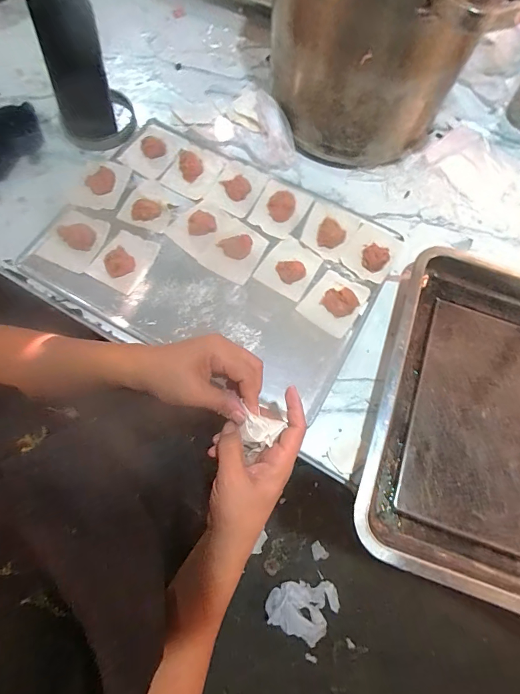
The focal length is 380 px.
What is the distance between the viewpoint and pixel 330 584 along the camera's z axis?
0.995 metres

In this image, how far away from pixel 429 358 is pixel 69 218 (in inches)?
21.26

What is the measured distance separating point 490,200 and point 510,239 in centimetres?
7.2

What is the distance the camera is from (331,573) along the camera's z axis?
1.003 metres

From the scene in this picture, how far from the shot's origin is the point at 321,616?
0.957m

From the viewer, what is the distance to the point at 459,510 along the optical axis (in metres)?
0.440

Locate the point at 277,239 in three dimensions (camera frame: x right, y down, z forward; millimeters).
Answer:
(25, -156, 555)

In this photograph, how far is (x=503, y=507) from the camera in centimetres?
44.4

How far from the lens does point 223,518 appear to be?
317 mm

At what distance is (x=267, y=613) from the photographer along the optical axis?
0.956 metres

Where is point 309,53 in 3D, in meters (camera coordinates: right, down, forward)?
(0.068, -0.400, 0.519)

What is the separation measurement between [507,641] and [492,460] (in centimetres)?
77.6

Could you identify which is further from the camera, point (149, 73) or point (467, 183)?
point (149, 73)

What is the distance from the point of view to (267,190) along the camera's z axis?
1.900 feet

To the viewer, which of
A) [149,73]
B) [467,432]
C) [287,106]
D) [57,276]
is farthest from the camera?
[149,73]

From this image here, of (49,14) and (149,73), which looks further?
(149,73)

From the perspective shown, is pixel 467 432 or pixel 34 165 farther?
pixel 34 165

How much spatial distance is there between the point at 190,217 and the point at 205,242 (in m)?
0.046

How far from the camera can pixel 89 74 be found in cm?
60.8

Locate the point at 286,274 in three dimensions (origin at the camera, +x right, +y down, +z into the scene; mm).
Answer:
(37, -102, 534)

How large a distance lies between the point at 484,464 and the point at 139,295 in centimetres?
48.8

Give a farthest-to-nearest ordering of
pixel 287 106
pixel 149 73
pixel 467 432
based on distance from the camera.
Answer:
pixel 149 73, pixel 287 106, pixel 467 432

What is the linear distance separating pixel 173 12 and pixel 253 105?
296 millimetres
